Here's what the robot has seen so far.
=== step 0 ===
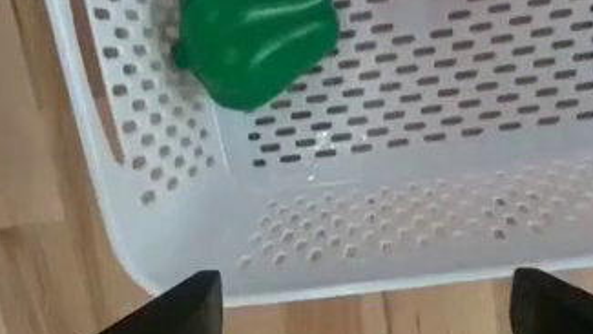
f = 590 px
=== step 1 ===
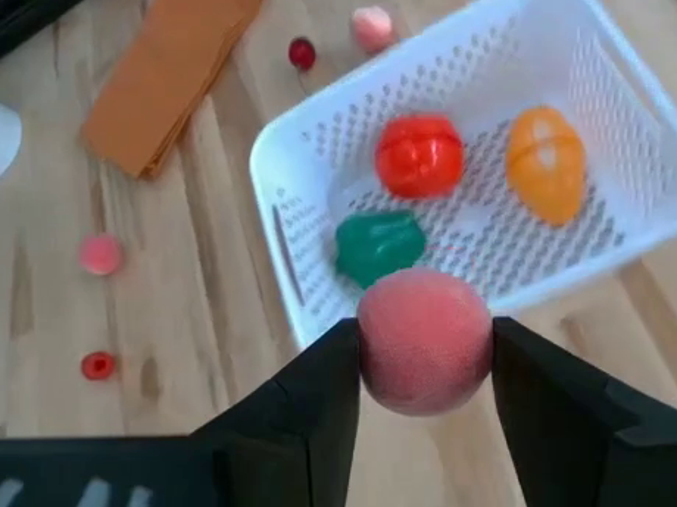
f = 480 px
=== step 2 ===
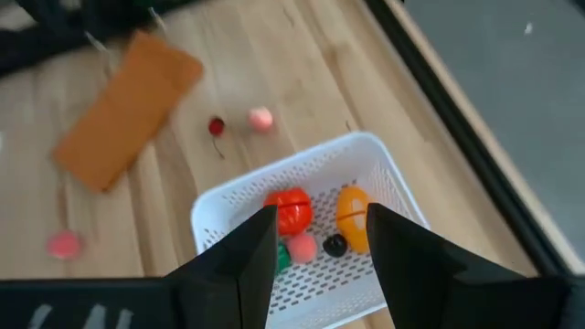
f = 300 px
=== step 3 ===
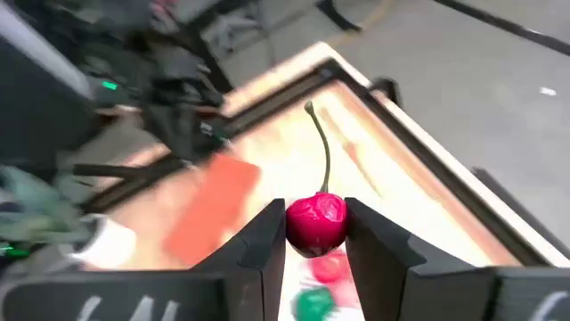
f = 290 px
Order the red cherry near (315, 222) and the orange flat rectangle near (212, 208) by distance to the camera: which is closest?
the red cherry
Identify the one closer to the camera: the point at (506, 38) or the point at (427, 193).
the point at (427, 193)
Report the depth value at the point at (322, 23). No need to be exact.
2.66 meters
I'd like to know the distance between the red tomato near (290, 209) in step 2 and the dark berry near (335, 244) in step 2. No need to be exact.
0.06 meters
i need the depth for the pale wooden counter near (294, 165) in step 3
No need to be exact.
0.60 meters
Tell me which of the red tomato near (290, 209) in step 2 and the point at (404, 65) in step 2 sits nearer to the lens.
the red tomato near (290, 209) in step 2
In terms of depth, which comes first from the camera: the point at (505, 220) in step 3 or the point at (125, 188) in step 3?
the point at (505, 220) in step 3
